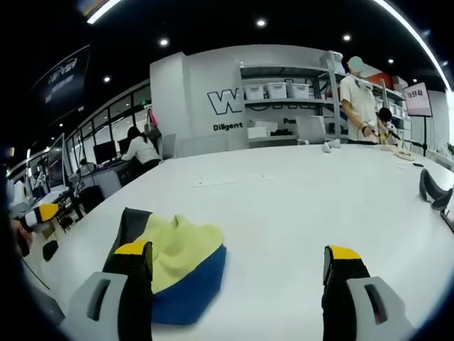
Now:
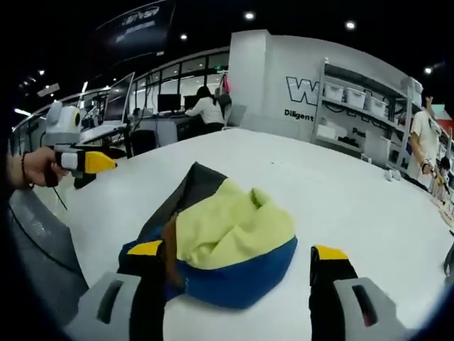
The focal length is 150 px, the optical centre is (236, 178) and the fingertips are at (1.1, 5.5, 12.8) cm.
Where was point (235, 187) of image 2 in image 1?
[159, 219]
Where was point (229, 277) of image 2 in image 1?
[168, 299]
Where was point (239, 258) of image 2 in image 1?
[171, 281]
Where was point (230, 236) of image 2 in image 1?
[158, 263]
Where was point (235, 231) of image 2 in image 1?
[161, 258]
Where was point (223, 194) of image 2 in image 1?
[150, 229]
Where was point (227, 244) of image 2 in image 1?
[158, 271]
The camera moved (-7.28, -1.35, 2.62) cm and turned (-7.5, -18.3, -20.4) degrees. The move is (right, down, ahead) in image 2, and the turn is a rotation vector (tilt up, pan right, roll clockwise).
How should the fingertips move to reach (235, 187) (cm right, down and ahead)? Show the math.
Same point in image 1: (159, 219)
Lens distortion: too large to triangulate
Depth by eye ≈ 26.9 cm
Right of the camera = (x − centre x) × depth ÷ focal length = (235 − 236) × 26.9 ÷ 150 = -0.2 cm
Down from the camera = (y − centre y) × depth ÷ focal length = (187 − 178) × 26.9 ÷ 150 = 1.6 cm
Offset = (right, down, depth) − fingertips = (-0.2, 1.6, 26.9) − (1.1, 5.5, 12.8) = (-1.3, -3.9, 14.1) cm
Between the fingers? no
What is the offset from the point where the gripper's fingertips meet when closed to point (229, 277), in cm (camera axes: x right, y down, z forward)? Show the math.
Same point in image 1: (168, 299)
Lens distortion: too large to triangulate
Depth by eye ≈ 13.9 cm
Right of the camera ≈ -0.7 cm
Down from the camera ≈ 10.9 cm
Offset = (right, down, depth) − fingertips = (-0.7, 10.9, 13.9) − (1.1, 5.5, 12.8) = (-1.8, 5.4, 1.1) cm
Between the fingers? no
